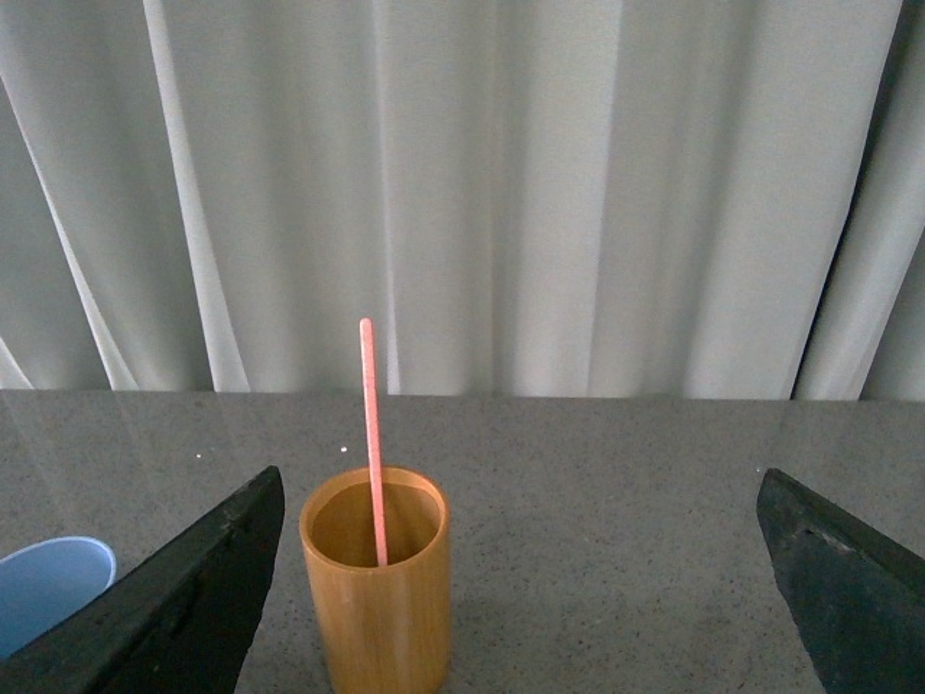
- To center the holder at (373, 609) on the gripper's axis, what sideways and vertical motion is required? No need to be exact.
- Aligning the claw with the holder at (373, 609) in the gripper's frame takes 0.05 m to the left and 0.19 m down.
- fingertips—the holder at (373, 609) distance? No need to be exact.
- From the end effector fingertips to the holder at (373, 609) it is 0.22 m.
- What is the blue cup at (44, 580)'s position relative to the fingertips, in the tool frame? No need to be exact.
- The arm brings its fingertips to the blue cup at (44, 580) by translating the gripper 0.25 m to the left, 0.20 m down and 0.14 m forward.
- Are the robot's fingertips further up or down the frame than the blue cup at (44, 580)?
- In the frame, the robot's fingertips appear further up.
